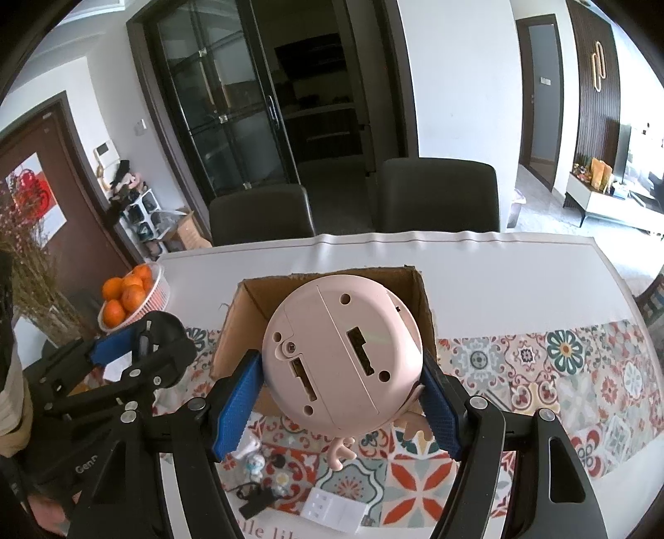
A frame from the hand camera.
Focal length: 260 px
What's the camera depth reading for the spot at pixel (x=210, y=212)? I need it in inches. Just the number. 29.3
From this vantage point, how far off is the spot at pixel (x=348, y=401)? I need it in inches. Just the number. 3.5
Would you say the spot at pixel (x=520, y=390) is behind the spot at pixel (x=207, y=358), depth-wise, from the camera's view? Answer yes or no. No.
Let me know the depth of the spot at pixel (x=478, y=363). I need it in inches. Just the number. 13.4
Is the spot at pixel (x=540, y=276) nearer to the camera than the spot at pixel (x=410, y=176), or the other way round? spot at pixel (x=540, y=276)
how far the spot at pixel (x=207, y=358) from the spot at pixel (x=348, y=401)
I need it in inches. Just the number. 17.8
